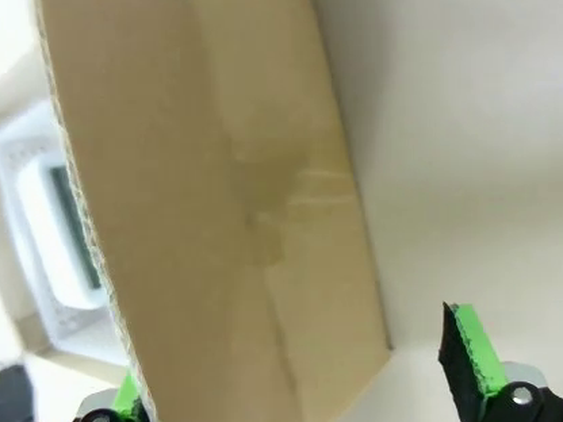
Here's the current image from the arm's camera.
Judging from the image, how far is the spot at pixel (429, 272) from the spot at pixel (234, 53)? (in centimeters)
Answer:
17.2 centimeters.
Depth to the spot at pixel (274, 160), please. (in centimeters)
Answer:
23.3 centimeters.
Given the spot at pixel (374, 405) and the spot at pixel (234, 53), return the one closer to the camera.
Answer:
The spot at pixel (234, 53).
